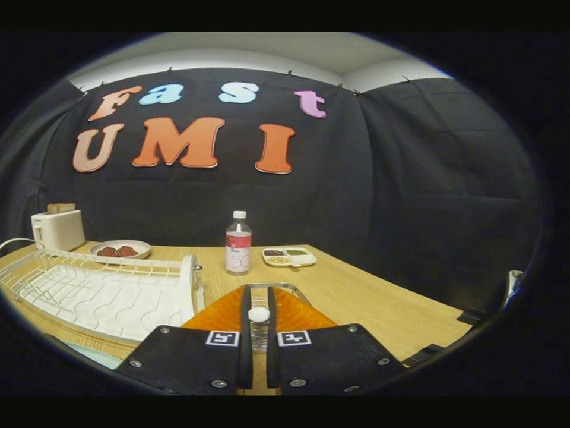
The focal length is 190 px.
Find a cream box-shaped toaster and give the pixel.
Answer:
[58, 230]

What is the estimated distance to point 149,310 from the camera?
210mm

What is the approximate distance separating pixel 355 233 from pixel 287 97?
806 mm

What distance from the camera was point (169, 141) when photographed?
1.922ft

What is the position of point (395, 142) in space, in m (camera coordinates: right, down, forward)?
(0.560, -0.399, 0.780)

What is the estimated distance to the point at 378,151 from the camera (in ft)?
2.83

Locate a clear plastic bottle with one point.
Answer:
[238, 245]

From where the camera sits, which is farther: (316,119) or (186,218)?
(316,119)

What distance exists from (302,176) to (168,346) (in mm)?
797

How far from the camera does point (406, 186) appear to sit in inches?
29.84

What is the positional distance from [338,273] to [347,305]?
0.18 metres

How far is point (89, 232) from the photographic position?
1.556 ft

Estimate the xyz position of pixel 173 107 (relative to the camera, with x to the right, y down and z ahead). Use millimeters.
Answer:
(-421, -504, 572)

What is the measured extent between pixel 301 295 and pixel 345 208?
2.024 feet

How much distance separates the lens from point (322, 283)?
43.4 cm

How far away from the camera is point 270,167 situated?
742 mm

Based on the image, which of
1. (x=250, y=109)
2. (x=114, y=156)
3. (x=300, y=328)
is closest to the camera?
(x=300, y=328)

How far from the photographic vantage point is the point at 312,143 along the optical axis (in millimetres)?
809

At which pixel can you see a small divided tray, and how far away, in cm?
(290, 257), 57.4 cm

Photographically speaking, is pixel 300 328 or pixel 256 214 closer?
pixel 300 328
